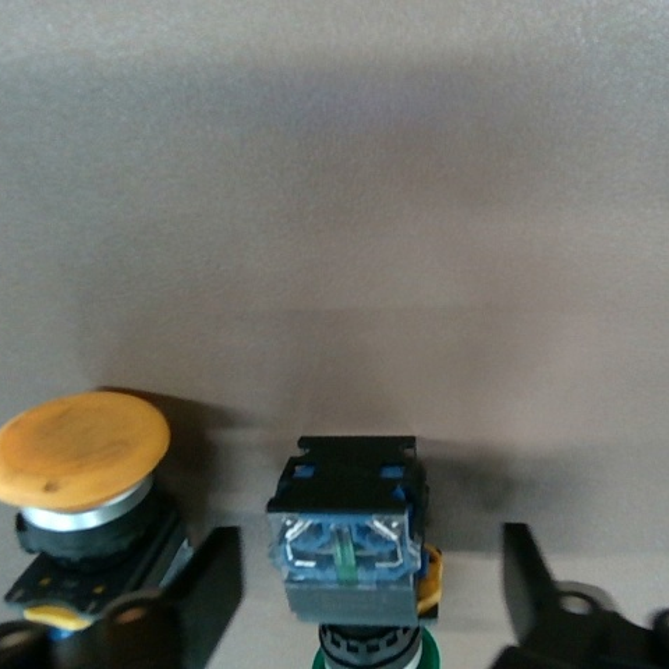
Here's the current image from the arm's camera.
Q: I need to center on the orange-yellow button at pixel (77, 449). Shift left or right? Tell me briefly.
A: To center on the orange-yellow button at pixel (77, 449), the arm must translate left.
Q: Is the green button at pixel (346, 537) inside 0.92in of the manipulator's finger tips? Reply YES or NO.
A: NO
